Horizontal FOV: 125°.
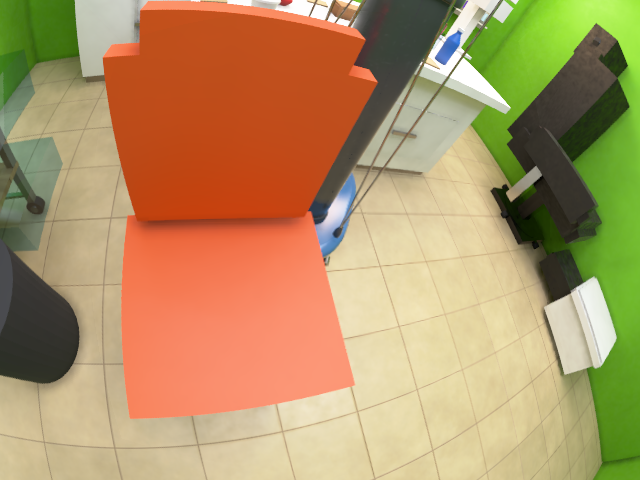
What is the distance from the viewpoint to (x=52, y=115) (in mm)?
1120

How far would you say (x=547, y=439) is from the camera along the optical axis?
1151mm

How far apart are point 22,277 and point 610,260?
126.36 inches

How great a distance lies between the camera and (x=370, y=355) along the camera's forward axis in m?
1.124

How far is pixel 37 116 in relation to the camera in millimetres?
1075

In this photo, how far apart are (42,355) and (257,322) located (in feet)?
2.284

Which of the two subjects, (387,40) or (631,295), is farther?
(631,295)

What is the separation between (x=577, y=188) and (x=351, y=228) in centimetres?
142.4

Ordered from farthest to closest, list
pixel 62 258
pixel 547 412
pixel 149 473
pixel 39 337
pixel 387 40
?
1. pixel 547 412
2. pixel 62 258
3. pixel 149 473
4. pixel 39 337
5. pixel 387 40

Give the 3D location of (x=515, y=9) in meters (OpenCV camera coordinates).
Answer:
(1.907, -2.248, 1.771)

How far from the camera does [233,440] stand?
0.798 metres

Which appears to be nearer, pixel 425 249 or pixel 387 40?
pixel 387 40

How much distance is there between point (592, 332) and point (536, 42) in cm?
256.4

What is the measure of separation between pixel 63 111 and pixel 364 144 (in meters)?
1.790

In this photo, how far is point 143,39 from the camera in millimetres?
241

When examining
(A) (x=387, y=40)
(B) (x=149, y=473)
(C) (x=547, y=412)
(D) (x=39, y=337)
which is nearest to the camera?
(A) (x=387, y=40)

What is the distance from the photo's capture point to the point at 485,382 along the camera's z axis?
4.036 ft

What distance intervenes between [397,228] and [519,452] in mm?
1510

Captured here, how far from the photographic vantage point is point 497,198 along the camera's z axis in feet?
6.895

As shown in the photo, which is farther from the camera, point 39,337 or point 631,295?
point 631,295

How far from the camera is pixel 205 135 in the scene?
0.404m

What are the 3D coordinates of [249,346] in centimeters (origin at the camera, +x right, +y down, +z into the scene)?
(-13.3, 20.1, 51.8)

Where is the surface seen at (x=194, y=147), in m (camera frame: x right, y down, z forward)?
(-0.198, -0.146, 0.418)
